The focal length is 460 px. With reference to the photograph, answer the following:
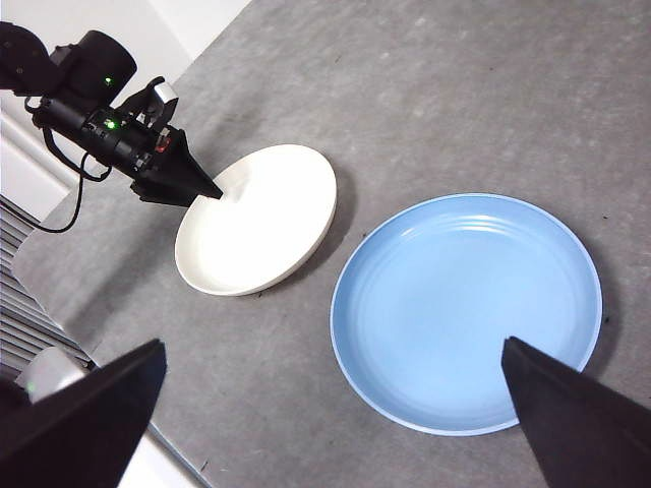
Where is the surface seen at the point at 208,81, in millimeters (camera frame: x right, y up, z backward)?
(-213, 272, -779)

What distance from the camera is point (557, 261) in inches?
13.44

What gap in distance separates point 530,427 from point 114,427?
0.093 metres

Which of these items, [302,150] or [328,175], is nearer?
[328,175]

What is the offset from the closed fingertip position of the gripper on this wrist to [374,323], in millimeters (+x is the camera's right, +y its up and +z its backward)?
(33, -38, -257)

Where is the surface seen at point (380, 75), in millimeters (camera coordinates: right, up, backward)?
(60, 213, -585)

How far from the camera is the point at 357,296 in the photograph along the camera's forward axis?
1.295 ft

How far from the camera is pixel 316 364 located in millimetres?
392

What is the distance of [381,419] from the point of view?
345 mm

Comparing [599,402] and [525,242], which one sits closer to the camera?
[599,402]

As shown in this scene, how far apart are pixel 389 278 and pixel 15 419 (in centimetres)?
33.3

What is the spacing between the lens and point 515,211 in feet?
1.213

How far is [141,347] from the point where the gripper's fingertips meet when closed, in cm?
4.9

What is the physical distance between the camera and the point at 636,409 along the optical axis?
0.083 meters

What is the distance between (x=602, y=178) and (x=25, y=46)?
20.06 inches

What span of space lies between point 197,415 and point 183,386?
37mm

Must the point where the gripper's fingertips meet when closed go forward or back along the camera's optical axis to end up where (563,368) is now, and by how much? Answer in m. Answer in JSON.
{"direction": "back", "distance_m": 0.022}

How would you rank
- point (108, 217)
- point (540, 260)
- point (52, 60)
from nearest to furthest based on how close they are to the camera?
point (540, 260) → point (52, 60) → point (108, 217)

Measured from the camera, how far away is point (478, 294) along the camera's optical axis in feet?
1.183

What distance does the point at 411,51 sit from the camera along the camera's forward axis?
58.5 centimetres

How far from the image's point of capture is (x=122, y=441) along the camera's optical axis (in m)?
0.102

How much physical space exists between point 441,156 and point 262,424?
0.996ft

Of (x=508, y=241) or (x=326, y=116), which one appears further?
(x=326, y=116)

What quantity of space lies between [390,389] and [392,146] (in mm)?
269

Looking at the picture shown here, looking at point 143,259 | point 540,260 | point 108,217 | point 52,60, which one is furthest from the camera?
point 108,217

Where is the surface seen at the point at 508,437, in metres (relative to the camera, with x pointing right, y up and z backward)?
(0.115, -0.129, -0.305)

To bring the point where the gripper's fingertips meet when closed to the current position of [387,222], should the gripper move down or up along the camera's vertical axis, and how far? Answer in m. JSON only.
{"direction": "up", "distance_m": 0.048}
